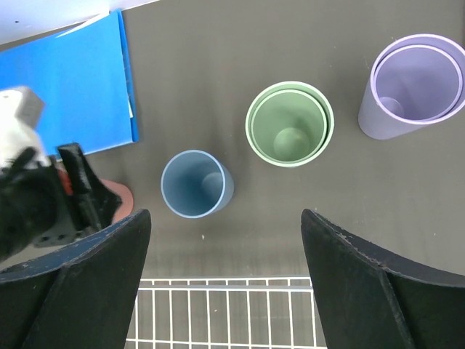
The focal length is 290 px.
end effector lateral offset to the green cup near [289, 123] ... 8.4cm right
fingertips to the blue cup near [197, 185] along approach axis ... 18.0cm
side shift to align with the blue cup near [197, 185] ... 4.6cm left
